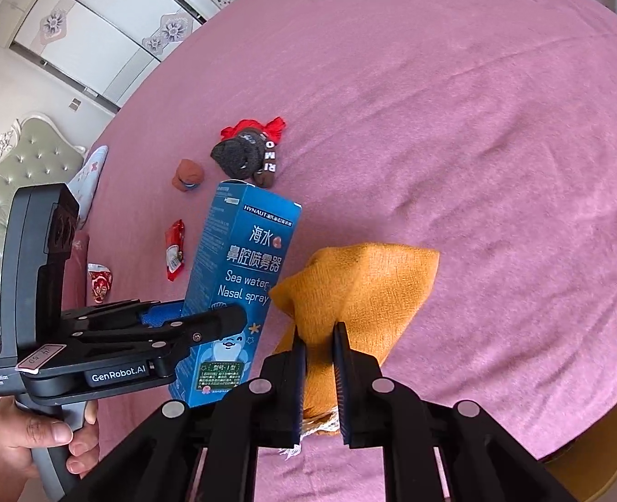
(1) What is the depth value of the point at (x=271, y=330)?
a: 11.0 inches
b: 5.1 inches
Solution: a
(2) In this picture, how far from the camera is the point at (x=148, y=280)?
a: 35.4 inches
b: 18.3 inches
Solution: b
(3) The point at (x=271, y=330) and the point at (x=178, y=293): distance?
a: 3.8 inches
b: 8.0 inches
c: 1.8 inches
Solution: b
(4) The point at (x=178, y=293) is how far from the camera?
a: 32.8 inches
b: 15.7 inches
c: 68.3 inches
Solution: b
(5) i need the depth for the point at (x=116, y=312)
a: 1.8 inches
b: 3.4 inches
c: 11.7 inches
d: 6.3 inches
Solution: d
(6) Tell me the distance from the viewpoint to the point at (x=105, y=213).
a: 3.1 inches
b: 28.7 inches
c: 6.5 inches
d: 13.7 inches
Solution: b
